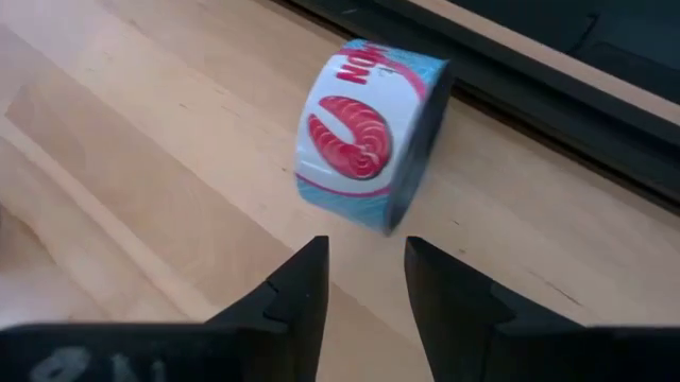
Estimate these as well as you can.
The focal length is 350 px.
[request] whether the red fish label at (366, 134) is farther from the viewer than the spot at (249, 45)
[A] No
[B] Yes
[reply] A
[request] What's the length of the vector from the spot at (208, 268) to the red fish label at (366, 134)?
[A] 124mm
[B] 57mm
[C] 84mm
[reply] A
[request] What is the depth value of the spot at (319, 279)?
[A] 74mm
[B] 15mm
[C] 43mm
[D] 25mm
[reply] A
[request] How far is the spot at (673, 118) from where the picture was taken?
[A] 47mm
[B] 78mm
[C] 129mm
[D] 29mm
[reply] C
[request] Is the spot at (621, 320) less than 81mm out from the lens?
[A] Yes
[B] No
[reply] B
[request] So how much further back is the spot at (78, 264) than the spot at (584, 132), then?
[A] 214mm
[B] 74mm
[C] 126mm
[reply] B
[request] Would the spot at (208, 268) be more than 300mm from the camera in this shot?
[A] Yes
[B] No
[reply] B
[request] how far is it the spot at (78, 264) to the spot at (249, 45)
[A] 84mm
[B] 163mm
[reply] B
